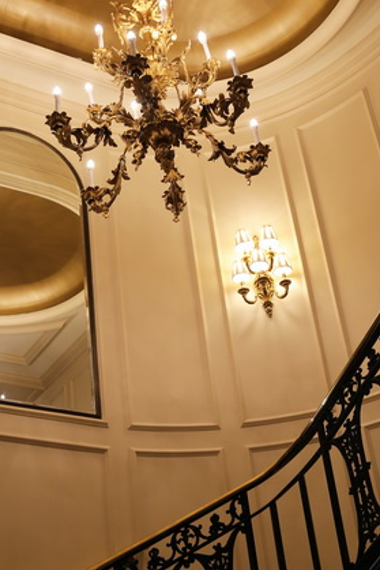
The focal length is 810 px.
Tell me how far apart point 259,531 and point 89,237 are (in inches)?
108

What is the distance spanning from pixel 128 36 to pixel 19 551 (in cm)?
338

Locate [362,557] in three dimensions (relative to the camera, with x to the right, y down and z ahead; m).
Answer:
(0.74, 1.17, 3.46)

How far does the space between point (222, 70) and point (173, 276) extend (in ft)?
6.88

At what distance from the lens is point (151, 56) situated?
5.49 metres

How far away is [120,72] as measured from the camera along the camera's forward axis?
496cm

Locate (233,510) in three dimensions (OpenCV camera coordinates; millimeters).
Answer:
(210, 1090, 3866)

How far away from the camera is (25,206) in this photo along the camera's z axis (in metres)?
6.87

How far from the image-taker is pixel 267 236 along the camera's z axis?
6910 millimetres

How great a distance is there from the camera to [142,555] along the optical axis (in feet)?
18.3

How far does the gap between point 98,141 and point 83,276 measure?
5.71ft

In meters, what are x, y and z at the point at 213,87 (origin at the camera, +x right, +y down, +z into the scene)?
(0.21, -1.86, 7.97)

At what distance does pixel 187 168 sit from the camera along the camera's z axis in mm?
7578

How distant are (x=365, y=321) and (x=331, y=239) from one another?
83 centimetres

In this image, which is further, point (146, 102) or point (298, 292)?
point (298, 292)

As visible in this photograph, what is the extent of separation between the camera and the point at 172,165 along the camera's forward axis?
4890 mm

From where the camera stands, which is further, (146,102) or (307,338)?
(307,338)

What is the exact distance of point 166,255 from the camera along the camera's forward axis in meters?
7.03

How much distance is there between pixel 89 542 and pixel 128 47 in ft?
10.8

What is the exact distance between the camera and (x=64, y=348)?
6.25m
